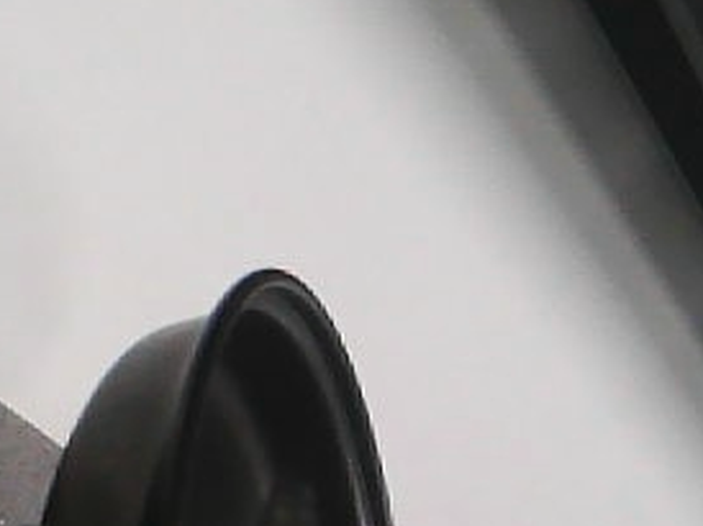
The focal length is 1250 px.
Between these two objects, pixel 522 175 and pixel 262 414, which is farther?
pixel 522 175

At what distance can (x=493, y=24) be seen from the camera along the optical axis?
504mm

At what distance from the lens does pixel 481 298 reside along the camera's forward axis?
1.985 feet

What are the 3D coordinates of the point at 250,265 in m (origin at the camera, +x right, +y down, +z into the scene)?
(-0.045, 0.001, 0.558)

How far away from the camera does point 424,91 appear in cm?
51.8

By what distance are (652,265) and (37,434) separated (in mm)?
304

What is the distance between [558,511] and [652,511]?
6.0cm

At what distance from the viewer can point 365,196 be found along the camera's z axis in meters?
0.547

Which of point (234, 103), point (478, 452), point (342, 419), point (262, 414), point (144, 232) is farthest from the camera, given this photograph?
point (478, 452)

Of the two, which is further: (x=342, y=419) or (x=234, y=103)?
(x=234, y=103)

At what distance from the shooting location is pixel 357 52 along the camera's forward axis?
498 millimetres

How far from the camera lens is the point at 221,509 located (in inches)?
9.23

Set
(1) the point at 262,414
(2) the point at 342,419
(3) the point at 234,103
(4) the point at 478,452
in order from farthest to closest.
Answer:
1. (4) the point at 478,452
2. (3) the point at 234,103
3. (2) the point at 342,419
4. (1) the point at 262,414

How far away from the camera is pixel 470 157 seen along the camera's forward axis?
0.547m

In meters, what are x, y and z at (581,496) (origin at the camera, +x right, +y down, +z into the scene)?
(0.129, 0.133, 0.731)

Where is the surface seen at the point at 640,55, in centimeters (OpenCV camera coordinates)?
(10.0, -7.2, 46.8)

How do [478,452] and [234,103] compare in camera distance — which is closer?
[234,103]

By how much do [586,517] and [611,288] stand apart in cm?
18.4

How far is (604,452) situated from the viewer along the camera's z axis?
708mm

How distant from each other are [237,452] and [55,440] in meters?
0.383

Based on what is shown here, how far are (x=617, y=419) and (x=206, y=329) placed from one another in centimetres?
53.0

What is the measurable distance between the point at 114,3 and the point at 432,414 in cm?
29.1

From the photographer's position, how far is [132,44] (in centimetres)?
47.0
